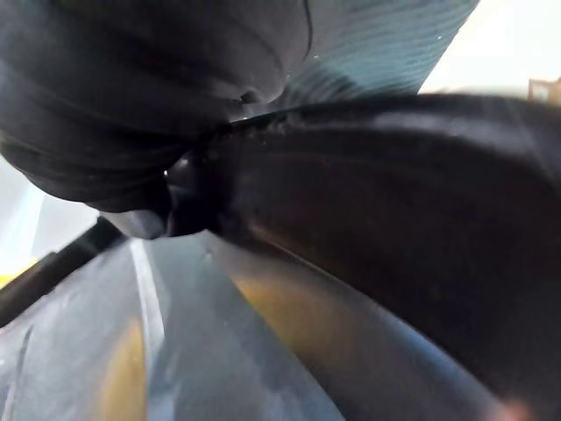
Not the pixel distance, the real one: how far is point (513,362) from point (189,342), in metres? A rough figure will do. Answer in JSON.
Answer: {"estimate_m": 0.09}
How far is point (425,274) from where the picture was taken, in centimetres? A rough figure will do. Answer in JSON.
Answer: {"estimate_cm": 7}
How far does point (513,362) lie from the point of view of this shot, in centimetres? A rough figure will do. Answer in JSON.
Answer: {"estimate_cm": 6}
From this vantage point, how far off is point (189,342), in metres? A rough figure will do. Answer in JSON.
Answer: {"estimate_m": 0.09}
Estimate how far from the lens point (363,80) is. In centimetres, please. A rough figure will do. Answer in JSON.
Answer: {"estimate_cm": 7}
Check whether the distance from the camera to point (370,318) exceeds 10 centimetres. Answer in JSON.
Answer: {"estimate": false}
